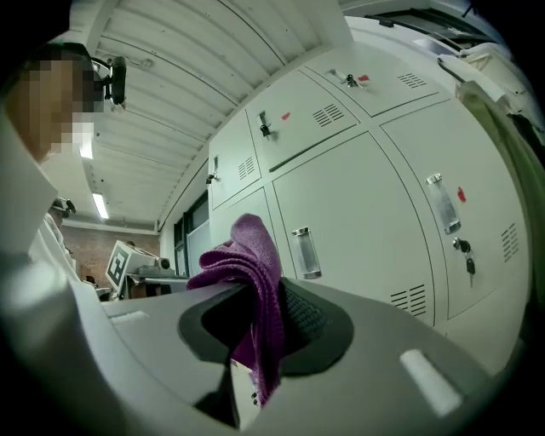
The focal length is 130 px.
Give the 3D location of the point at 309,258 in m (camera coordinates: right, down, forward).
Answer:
(0.082, 0.092, 0.259)

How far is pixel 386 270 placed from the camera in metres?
0.17

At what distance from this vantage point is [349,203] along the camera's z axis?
9.04 inches

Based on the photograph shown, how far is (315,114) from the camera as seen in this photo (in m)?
0.29

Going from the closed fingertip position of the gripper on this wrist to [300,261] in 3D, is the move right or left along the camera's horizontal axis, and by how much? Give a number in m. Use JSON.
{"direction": "right", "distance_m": 0.071}

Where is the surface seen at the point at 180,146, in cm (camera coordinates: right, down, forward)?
(-138.0, -105.1, 158.5)

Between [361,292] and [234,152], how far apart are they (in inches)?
22.99

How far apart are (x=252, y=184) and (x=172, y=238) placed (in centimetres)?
401.5

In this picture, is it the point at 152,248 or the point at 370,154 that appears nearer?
the point at 370,154

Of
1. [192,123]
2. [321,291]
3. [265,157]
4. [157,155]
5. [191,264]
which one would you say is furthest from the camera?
[191,264]

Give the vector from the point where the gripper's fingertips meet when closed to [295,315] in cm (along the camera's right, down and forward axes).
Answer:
(2.4, 1.8, -3.0)

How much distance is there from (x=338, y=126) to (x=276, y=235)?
311mm

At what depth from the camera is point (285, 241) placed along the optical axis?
29.8 centimetres

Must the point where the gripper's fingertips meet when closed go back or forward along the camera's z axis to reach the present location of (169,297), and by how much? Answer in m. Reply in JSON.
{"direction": "back", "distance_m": 0.051}

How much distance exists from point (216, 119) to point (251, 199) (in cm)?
174.7

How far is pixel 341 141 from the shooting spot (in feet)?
0.82

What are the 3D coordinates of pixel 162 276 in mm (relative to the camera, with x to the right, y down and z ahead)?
(-172, 97, 157)

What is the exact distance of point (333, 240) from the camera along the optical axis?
23.8 centimetres

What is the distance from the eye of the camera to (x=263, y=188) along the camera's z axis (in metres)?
0.36

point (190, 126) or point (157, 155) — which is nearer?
point (190, 126)

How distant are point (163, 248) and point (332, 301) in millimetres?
4337

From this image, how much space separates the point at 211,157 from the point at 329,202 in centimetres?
61.3

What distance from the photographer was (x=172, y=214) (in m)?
2.84

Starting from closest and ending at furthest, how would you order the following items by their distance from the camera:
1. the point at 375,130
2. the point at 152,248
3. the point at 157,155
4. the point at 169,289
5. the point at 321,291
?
the point at 321,291 → the point at 169,289 → the point at 375,130 → the point at 157,155 → the point at 152,248

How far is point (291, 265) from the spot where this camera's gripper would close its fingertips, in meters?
0.19

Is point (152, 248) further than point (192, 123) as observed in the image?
Yes

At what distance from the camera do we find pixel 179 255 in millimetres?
2992
